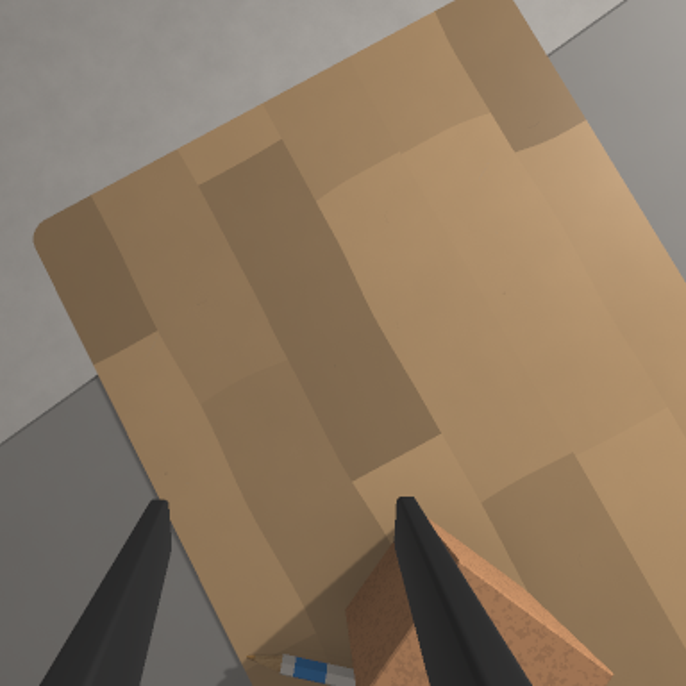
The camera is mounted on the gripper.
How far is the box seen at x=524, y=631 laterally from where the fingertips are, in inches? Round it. right: 3 inches
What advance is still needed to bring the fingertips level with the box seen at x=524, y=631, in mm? 32 millimeters
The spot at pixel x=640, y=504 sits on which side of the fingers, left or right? right
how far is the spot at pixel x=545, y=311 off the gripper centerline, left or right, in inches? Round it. right: 6 inches
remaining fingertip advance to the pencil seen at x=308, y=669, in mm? 94 millimeters
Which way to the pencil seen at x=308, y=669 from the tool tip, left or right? right
